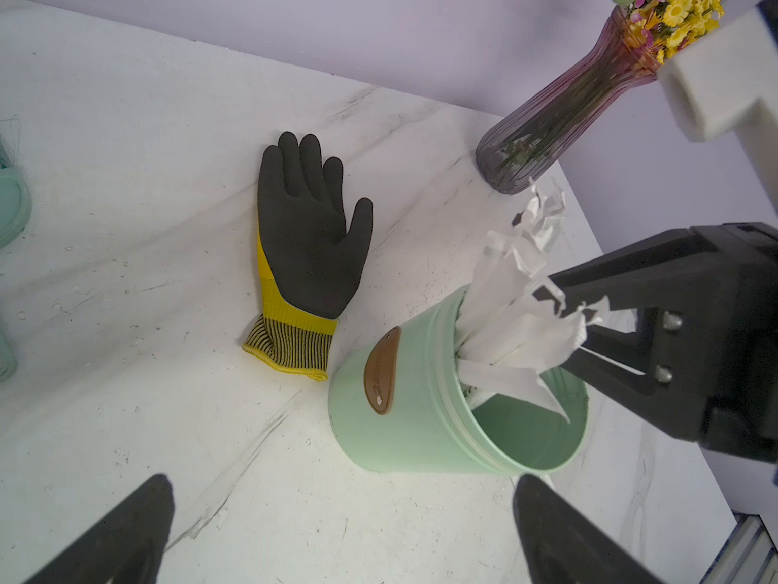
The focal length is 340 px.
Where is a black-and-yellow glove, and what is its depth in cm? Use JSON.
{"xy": [309, 257], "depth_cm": 32.1}
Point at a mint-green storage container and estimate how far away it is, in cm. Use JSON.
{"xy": [424, 422], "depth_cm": 18.8}
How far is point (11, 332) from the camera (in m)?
0.220
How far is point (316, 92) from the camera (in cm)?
43.2
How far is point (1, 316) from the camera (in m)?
0.221
